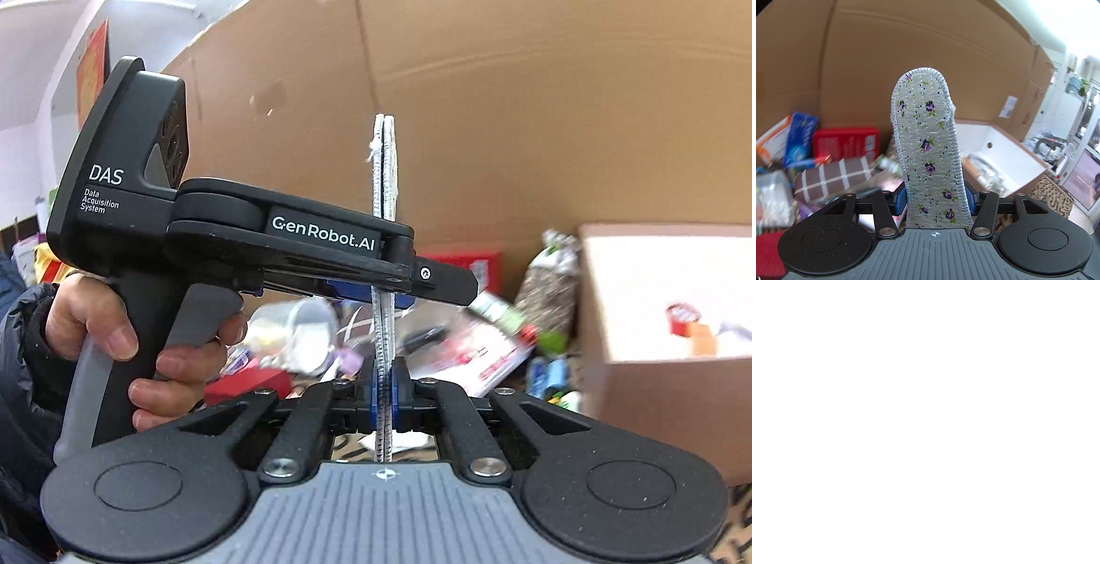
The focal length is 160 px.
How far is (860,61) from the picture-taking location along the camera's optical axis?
9.54 inches

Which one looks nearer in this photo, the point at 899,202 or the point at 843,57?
the point at 899,202

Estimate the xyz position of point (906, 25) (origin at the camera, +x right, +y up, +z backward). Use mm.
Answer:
(-54, 229, -239)

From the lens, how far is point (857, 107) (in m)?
0.292

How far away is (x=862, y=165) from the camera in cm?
24.7

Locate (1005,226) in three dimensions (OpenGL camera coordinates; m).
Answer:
(0.161, -0.180, -0.307)

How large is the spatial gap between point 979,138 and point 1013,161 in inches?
5.68

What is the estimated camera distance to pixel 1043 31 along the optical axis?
4.584 feet

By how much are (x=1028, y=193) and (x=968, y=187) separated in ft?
1.183

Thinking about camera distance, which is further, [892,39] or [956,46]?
[956,46]

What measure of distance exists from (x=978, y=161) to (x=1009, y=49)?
36.8 centimetres

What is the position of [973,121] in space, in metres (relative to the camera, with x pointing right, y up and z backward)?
(0.122, 0.081, -0.497)

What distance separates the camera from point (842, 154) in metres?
0.279

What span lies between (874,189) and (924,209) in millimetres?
150

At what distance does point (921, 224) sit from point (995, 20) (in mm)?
481

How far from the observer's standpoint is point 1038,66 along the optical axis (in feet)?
1.735

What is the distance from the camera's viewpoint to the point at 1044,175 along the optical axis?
0.589 meters

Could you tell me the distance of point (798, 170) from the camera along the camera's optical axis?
21.5 centimetres

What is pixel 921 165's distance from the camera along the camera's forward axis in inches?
4.33

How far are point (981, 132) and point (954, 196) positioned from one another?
1.529ft

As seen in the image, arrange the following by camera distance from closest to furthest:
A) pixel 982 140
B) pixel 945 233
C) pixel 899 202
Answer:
pixel 945 233
pixel 899 202
pixel 982 140

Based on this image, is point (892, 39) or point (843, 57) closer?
point (843, 57)

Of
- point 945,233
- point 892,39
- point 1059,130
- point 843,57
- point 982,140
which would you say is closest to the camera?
point 945,233
